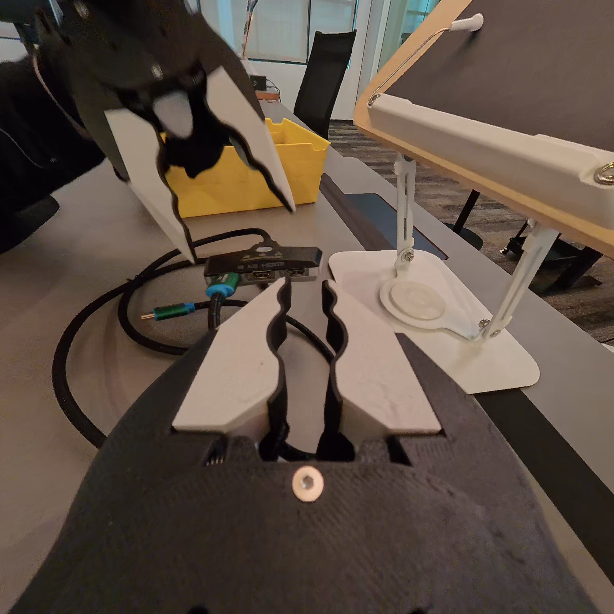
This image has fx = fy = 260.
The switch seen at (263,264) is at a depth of 198 mm.
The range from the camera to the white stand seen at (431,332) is 271 mm.
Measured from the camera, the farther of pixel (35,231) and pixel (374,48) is pixel (374,48).
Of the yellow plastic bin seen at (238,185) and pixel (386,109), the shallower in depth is pixel (386,109).
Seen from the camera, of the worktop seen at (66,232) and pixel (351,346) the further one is the worktop seen at (66,232).
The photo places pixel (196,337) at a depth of 252 mm.
